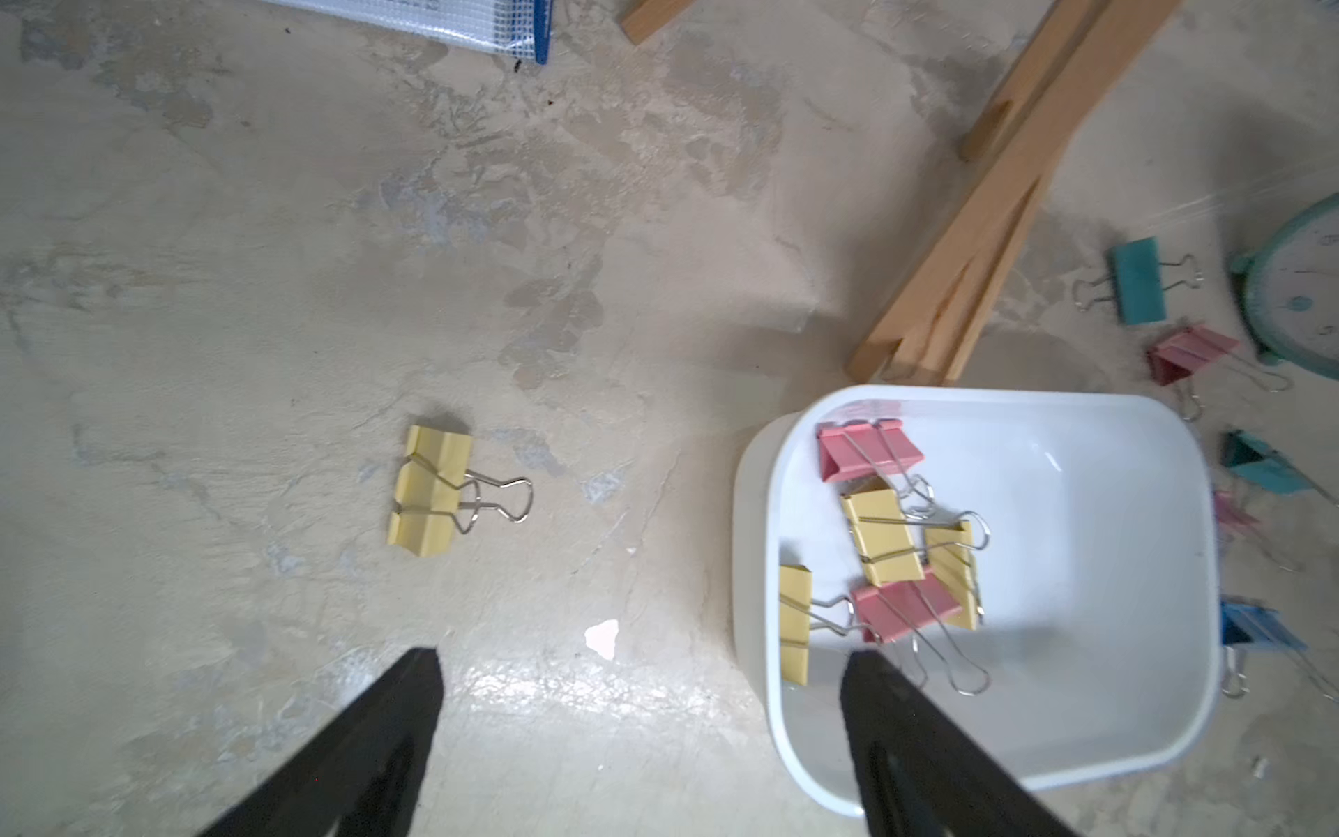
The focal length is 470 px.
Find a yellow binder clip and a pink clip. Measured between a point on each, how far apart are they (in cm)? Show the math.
Yellow binder clip: at (434, 478), depth ≈ 20.2 cm
Pink clip: at (881, 440), depth ≈ 25.6 cm
Difference across the image ≈ 21.9 cm
Depth difference = 25.6 − 20.2 = 5.4 cm
Total distance = √(difference across the image² + depth difference²) = √(21.9² + 5.4²) = 22.6 cm
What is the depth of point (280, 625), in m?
0.201
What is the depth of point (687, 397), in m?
0.245
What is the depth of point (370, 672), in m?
0.207
